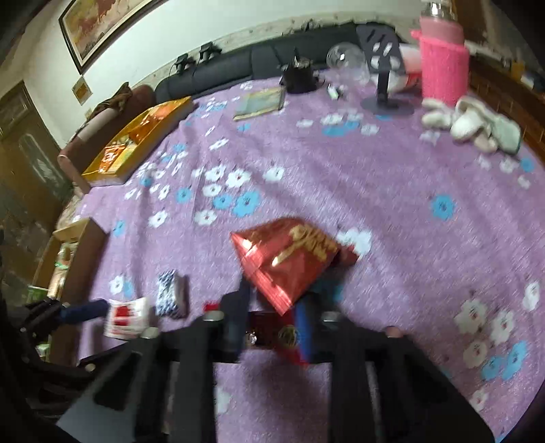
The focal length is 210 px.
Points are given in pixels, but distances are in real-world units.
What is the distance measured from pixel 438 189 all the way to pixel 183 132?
40.3 centimetres

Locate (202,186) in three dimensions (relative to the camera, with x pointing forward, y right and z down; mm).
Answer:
(211, -71, -41)

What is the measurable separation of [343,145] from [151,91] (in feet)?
6.249

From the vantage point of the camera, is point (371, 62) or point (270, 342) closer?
point (270, 342)

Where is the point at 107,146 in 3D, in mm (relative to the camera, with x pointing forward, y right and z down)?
(395, -425, -203)

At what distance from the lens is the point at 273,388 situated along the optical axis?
0.295ft

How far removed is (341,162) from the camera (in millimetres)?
179

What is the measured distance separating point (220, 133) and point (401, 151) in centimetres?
24.5

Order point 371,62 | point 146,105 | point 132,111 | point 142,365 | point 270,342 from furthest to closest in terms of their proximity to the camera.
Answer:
1. point 146,105
2. point 132,111
3. point 371,62
4. point 270,342
5. point 142,365

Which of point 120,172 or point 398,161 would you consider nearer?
point 398,161

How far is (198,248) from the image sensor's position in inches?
6.44

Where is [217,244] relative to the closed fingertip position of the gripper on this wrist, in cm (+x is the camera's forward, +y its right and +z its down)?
(3.2, -4.3, -2.1)

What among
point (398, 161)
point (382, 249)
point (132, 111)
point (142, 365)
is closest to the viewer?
point (142, 365)

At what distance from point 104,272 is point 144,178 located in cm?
14.1

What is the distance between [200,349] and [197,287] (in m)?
0.088

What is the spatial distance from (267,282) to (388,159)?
156 millimetres

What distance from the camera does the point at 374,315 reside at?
9.9cm

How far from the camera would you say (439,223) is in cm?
11.4

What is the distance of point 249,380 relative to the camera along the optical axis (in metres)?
0.096

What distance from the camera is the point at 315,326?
0.076m

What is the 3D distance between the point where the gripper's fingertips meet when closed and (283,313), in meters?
0.039

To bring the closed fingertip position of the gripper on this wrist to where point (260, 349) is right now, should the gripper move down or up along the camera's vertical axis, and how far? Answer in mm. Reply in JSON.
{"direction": "down", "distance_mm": 31}

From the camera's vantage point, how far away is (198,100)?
1.547ft

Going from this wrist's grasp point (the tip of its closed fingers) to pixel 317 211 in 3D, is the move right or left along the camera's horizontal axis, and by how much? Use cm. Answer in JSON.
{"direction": "right", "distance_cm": 3.4}

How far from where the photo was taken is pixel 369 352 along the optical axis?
0.199ft

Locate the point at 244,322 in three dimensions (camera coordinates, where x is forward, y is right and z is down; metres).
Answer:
(0.080, -0.011, 0.040)

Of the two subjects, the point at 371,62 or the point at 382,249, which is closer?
the point at 382,249
